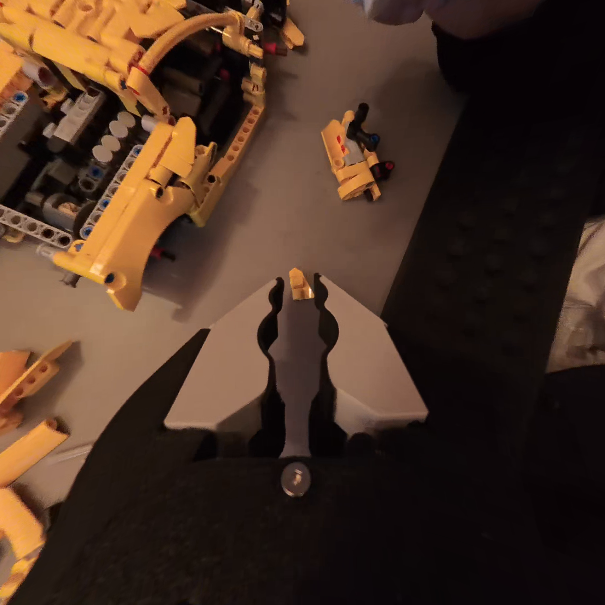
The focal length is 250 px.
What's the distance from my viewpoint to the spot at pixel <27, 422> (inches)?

Around 5.7 in.

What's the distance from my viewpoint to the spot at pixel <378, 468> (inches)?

Around 2.0 in.

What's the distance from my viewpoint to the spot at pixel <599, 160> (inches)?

Around 7.2 in.

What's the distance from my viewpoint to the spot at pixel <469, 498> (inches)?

Around 2.0 in.

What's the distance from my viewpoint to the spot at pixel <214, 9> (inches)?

Around 6.7 in.

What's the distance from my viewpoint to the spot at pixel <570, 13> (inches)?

Around 5.6 in.

